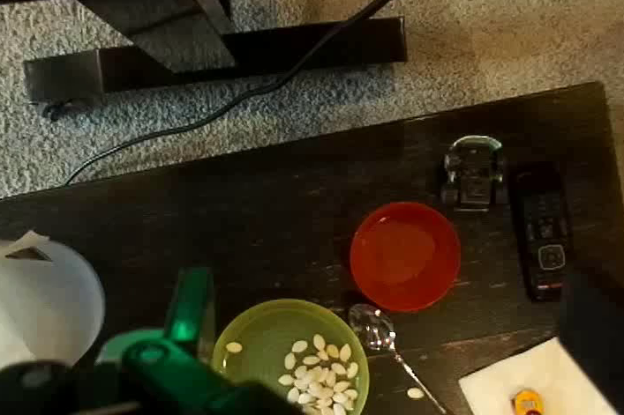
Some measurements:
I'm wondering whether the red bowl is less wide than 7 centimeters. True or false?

False.

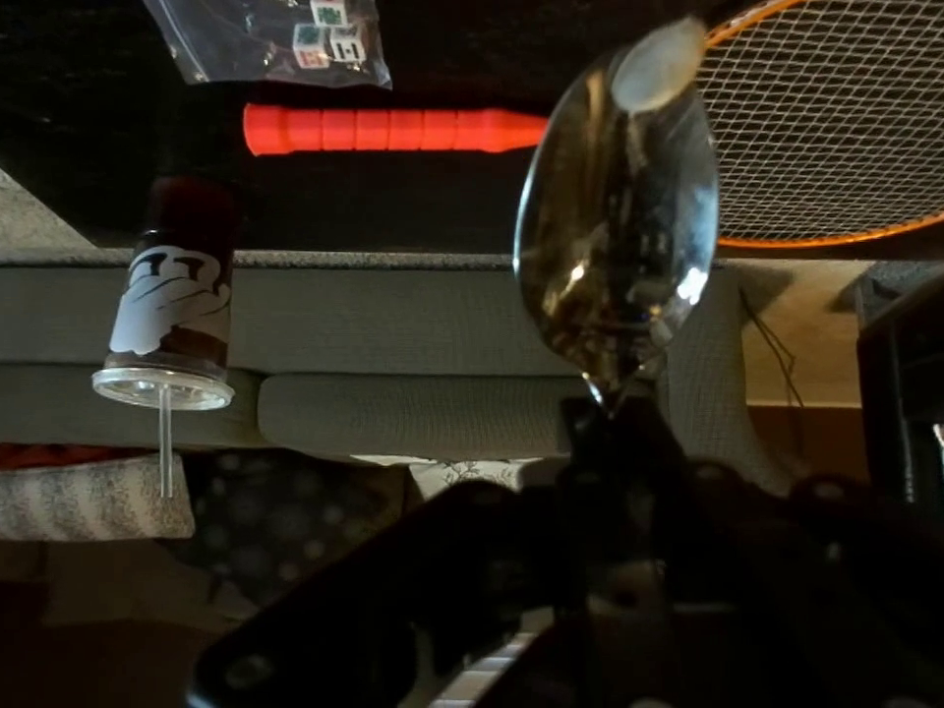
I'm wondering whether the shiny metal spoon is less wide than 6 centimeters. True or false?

True.

